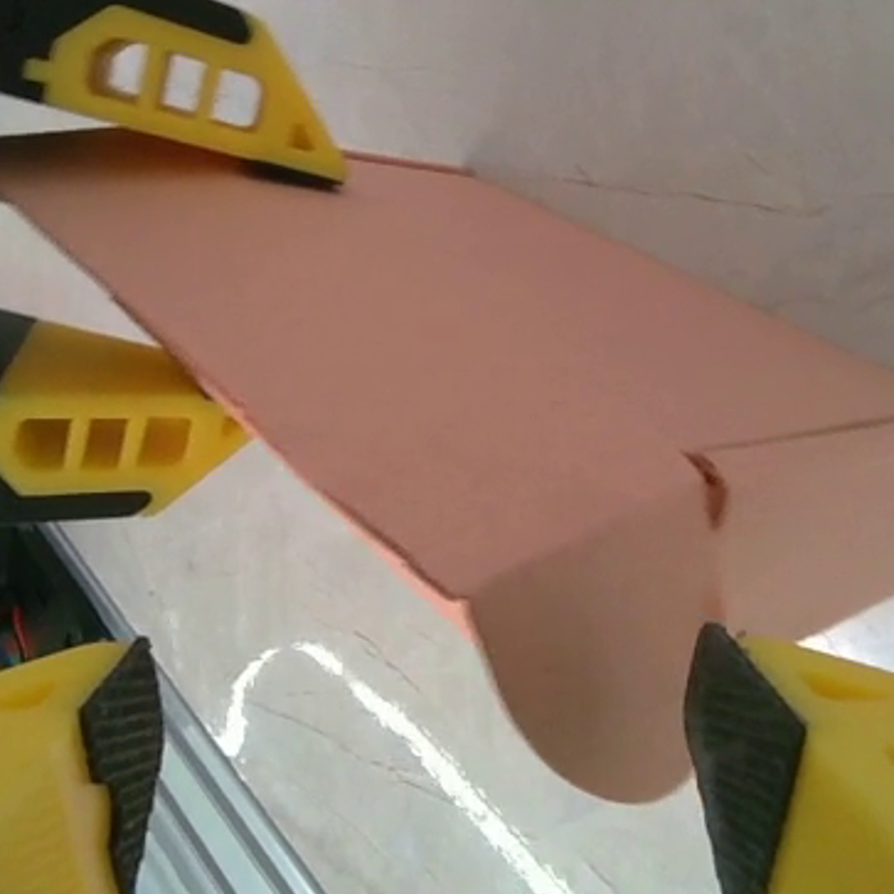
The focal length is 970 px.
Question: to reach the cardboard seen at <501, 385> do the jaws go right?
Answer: Yes.

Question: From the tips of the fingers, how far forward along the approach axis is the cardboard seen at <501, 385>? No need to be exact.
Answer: 0.05 metres.

